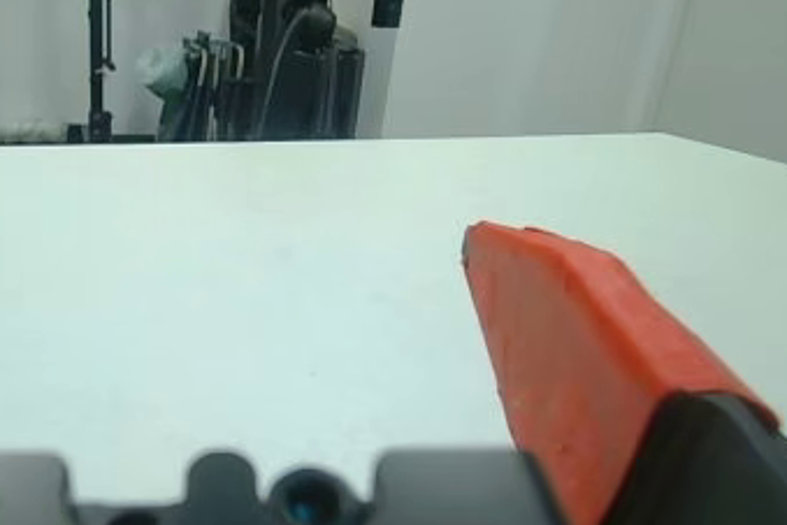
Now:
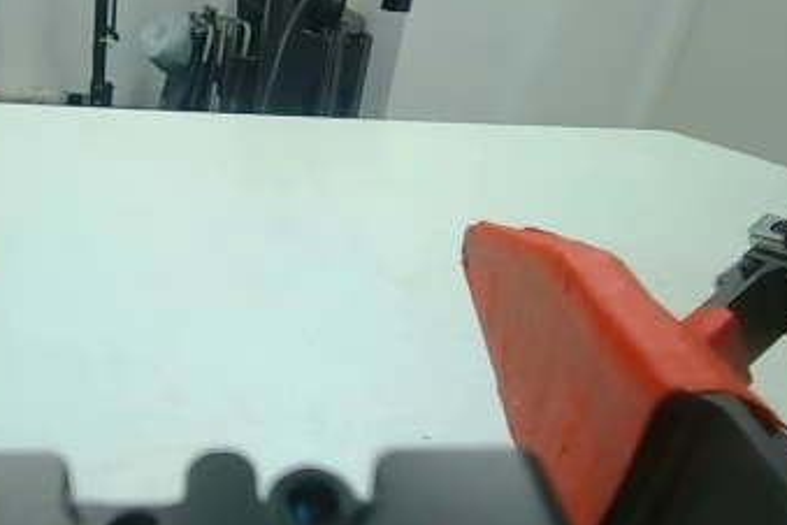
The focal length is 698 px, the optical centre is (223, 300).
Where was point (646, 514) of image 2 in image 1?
on the gripper
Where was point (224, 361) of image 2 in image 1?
[228, 386]
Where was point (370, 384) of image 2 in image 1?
[374, 402]
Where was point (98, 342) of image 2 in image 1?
[103, 374]
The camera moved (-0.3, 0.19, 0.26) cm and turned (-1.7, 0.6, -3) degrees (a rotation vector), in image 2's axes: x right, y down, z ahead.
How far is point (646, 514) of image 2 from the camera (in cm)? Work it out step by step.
Same point in image 1: it moves with the camera, so can't triangulate
Depth: about 8.0 cm
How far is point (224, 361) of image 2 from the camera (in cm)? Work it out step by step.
Same point in image 1: (228, 386)
Lens distortion: small
With the camera's turn undone = (228, 386) rotated by (1.7, -0.6, 3) degrees = (217, 365)
Shift in x = 217 - 224 = -7 px, too small to triangulate
Depth: about 27.8 cm
